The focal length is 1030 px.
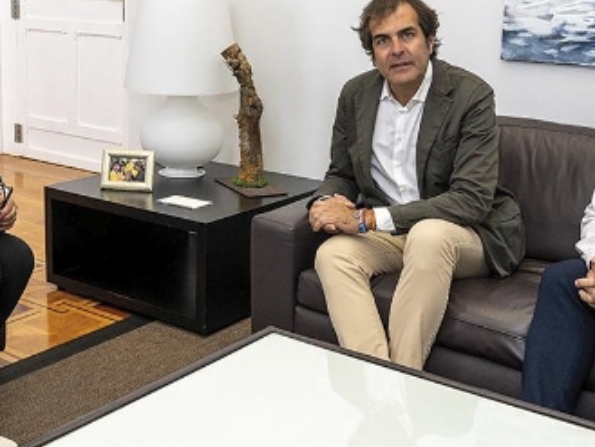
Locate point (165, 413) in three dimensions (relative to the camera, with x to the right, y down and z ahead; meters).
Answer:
(-0.23, 0.33, 1.81)

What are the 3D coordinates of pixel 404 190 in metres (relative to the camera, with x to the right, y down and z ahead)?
(0.28, -0.09, 2.82)

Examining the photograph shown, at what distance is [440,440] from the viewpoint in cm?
177

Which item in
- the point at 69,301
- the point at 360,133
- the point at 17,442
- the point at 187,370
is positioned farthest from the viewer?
the point at 69,301

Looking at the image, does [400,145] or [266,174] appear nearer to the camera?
[400,145]

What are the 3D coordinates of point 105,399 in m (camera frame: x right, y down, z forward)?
(-0.50, 0.46, 2.68)

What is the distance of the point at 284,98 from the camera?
375 centimetres

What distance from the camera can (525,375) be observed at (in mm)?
2260

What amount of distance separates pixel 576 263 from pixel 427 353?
1.32ft

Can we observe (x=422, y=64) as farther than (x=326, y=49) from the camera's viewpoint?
No

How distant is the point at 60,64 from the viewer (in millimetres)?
5285

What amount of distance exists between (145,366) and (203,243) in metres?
0.41

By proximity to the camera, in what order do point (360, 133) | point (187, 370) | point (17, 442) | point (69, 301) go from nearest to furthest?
point (187, 370) < point (17, 442) < point (360, 133) < point (69, 301)

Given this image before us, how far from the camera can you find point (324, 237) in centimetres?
278

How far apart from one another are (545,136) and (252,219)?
0.84 metres

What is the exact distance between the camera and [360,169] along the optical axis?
2860 mm

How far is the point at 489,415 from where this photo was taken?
186 cm

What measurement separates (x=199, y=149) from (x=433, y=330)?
4.44ft

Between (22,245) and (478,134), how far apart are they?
119 cm

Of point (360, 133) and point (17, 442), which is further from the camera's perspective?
point (360, 133)

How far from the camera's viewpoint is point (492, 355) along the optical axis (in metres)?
2.41

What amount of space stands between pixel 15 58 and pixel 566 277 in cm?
397

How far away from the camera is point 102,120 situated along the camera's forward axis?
17.0 ft
